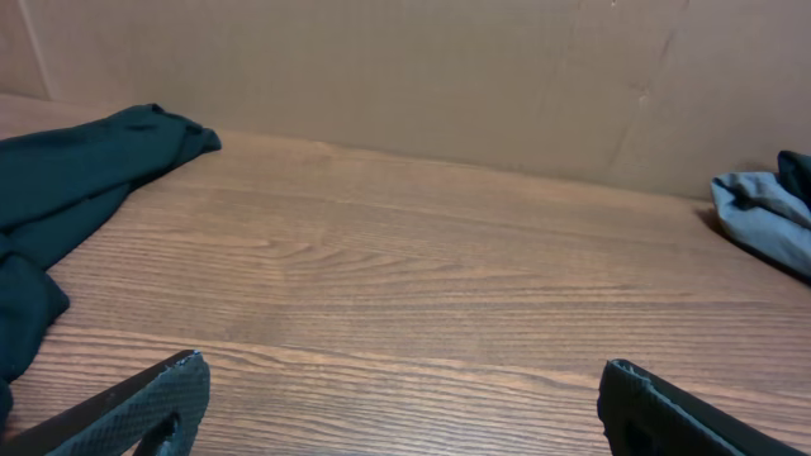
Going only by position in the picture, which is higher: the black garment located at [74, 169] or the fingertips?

The black garment located at [74, 169].

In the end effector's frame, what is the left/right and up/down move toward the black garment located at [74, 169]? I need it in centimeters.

Left: 31.1 cm, then down: 4.5 cm.

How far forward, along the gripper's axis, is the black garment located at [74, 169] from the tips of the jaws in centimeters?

Approx. 29.5 cm.

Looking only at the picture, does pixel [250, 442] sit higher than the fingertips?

No.

